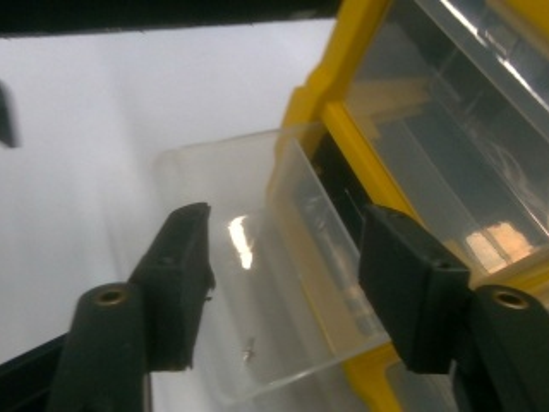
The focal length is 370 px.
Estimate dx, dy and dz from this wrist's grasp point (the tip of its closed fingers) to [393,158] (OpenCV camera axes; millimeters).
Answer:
(55, -29, 69)

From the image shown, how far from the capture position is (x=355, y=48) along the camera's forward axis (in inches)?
6.96

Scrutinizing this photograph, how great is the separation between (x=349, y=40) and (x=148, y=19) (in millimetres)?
304

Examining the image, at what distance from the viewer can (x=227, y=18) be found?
42.5cm

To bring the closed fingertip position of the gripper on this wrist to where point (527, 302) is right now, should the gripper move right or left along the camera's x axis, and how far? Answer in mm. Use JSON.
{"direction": "right", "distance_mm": 43}

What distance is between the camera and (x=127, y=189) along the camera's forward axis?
281 mm

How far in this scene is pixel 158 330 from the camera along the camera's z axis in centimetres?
7.0

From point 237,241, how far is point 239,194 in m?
0.049

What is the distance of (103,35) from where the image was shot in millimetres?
363

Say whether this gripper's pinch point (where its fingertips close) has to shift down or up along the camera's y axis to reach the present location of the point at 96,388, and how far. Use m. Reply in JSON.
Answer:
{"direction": "down", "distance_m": 0.017}

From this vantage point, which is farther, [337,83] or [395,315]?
[337,83]

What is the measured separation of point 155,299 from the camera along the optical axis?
69 mm

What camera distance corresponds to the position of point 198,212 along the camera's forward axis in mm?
94

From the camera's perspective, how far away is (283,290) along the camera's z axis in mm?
266

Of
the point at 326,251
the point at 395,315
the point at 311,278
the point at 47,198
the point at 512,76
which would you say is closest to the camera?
the point at 395,315

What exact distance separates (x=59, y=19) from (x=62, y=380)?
419 millimetres

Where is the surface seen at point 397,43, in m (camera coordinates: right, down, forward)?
(0.055, -0.074, 0.172)

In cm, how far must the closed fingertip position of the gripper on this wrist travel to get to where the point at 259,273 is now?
16.2

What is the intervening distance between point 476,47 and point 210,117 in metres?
0.252

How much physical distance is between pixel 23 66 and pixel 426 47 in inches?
13.14

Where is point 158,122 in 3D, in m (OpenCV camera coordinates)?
(-0.102, -0.073, 0.322)

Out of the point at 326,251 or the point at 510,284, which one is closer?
the point at 510,284

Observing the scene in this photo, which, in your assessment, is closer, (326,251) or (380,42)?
(380,42)

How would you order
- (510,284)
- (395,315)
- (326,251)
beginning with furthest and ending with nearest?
(326,251)
(510,284)
(395,315)

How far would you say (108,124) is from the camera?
0.309m

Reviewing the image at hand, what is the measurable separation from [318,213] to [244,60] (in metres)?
0.252

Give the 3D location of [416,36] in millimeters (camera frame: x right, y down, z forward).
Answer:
(62, -74, 166)
